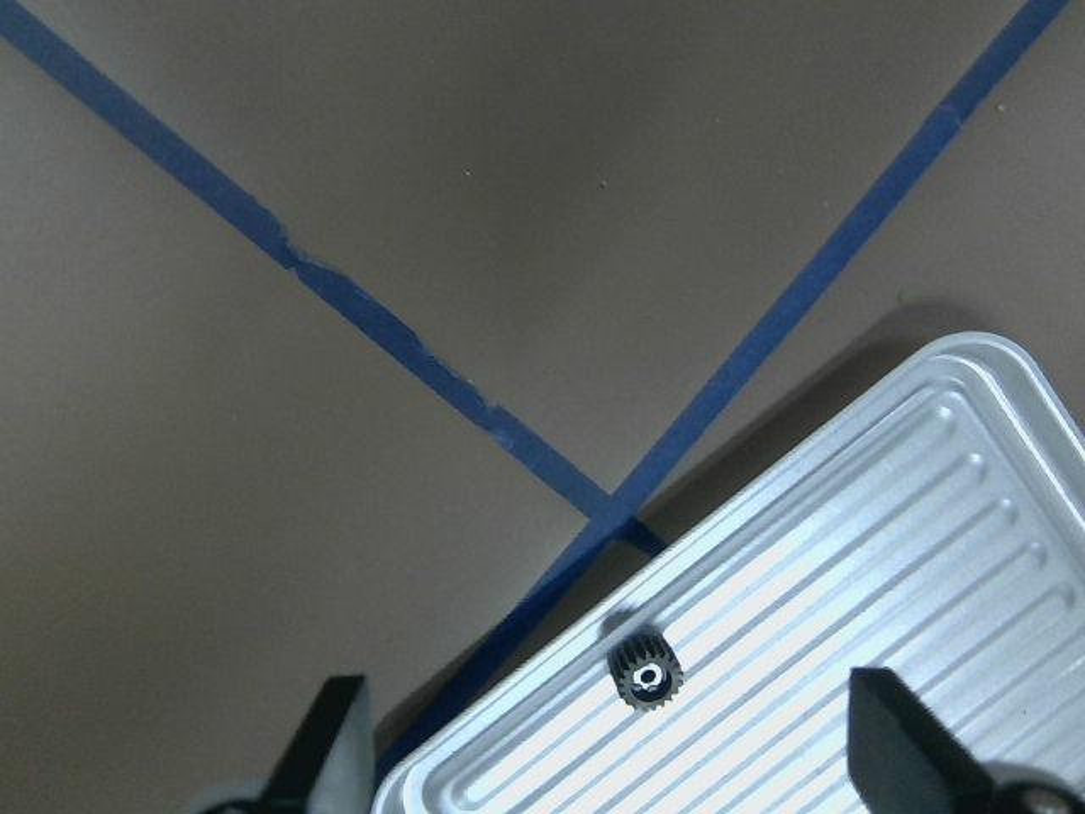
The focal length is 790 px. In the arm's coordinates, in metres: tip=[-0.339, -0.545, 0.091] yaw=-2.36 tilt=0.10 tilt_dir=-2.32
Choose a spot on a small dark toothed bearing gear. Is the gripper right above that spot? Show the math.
Small dark toothed bearing gear: pixel (646, 669)
Spot straight below the gripper: (552, 553)
Offset right in the picture ≈ 0.028 m
Offset up in the picture ≈ -0.036 m
Picture right, in the arm's axes = (cos(yaw), sin(yaw)) = (cos(-2.36), sin(-2.36)) = (-0.710, -0.704)
Picture up, in the arm's axes = (-sin(yaw), cos(yaw)) = (0.704, -0.710)
Move = offset right * picture right + offset up * picture up = 0.028 * (-0.710, -0.704) + (-0.036) * (0.704, -0.710) = (-0.045, 0.006) m
Target = tip + move = (-0.339, -0.545) + (-0.045, 0.006) = (-0.384, -0.539) m
Distance to move = sqrt((-0.045)^2 + 0.006^2) = 0.045 m
Lined up (within 0.02 m)? 0.045 >= 0.02, so no
